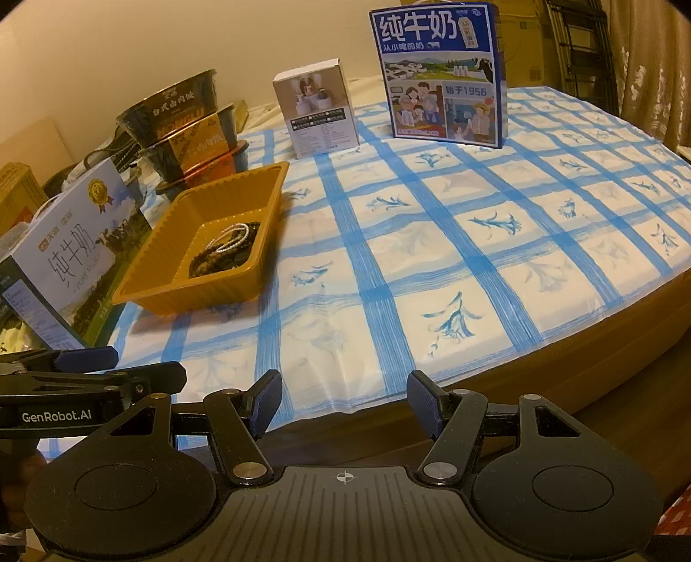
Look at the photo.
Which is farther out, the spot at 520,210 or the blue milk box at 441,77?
The blue milk box at 441,77.
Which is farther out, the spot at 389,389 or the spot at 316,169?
The spot at 316,169.
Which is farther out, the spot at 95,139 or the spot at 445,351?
The spot at 95,139.
